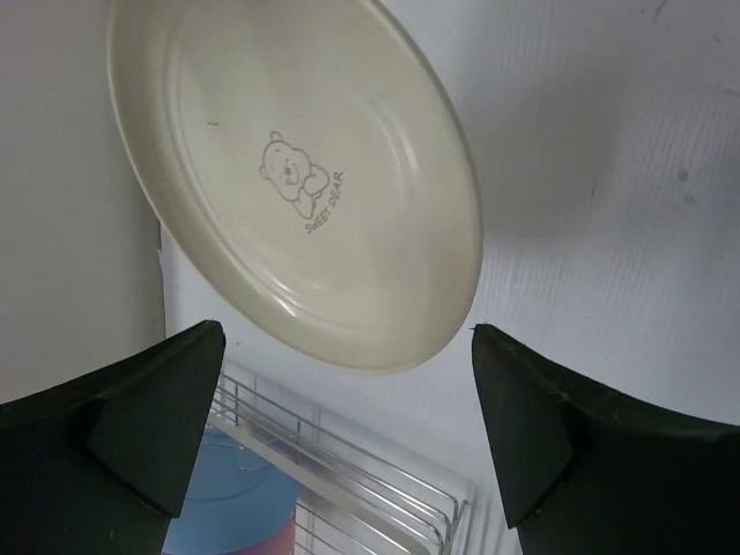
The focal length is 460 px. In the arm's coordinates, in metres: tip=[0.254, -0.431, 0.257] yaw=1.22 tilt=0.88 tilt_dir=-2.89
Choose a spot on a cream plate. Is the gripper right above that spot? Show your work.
Cream plate: at (301, 174)
Where the gripper would land: (421, 301)
Offset right in the picture ≈ -0.057 m
Offset up in the picture ≈ 0.053 m
Picture right, in the arm's axes = (cos(yaw), sin(yaw)) = (cos(1.22), sin(1.22)) = (0.344, 0.939)
Picture up, in the arm's axes = (-sin(yaw), cos(yaw)) = (-0.939, 0.344)
Move = offset right * picture right + offset up * picture up = -0.057 * (0.344, 0.939) + 0.053 * (-0.939, 0.344) = (-0.069, -0.035) m
New position = tip + move = (0.254, -0.431) + (-0.069, -0.035) = (0.185, -0.466) m
Distance to move = sqrt((-0.069)^2 + (-0.035)^2) = 0.077 m
Lined up (within 0.02 m)? 0.077 >= 0.02, so no
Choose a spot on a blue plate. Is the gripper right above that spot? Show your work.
Blue plate: at (224, 509)
Where the gripper would land: (421, 301)
Offset right in the picture ≈ -0.232 m
Offset up in the picture ≈ -0.247 m
Picture right, in the arm's axes = (cos(yaw), sin(yaw)) = (cos(1.22), sin(1.22)) = (0.344, 0.939)
Picture up, in the arm's axes = (-sin(yaw), cos(yaw)) = (-0.939, 0.344)
Move = offset right * picture right + offset up * picture up = -0.232 * (0.344, 0.939) + (-0.247) * (-0.939, 0.344) = (0.152, -0.303) m
New position = tip + move = (0.254, -0.431) + (0.152, -0.303) = (0.406, -0.734) m
Distance to move = sqrt(0.152^2 + (-0.303)^2) = 0.339 m
Lined up (within 0.02 m)? 0.339 >= 0.02, so no
